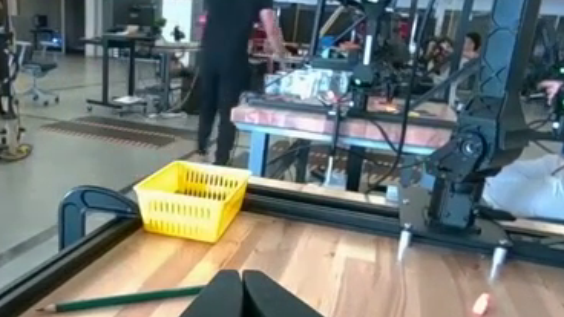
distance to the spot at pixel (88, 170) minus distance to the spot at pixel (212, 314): 3498 mm
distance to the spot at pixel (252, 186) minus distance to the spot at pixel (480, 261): 118 mm
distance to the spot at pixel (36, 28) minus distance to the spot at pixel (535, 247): 3971 mm
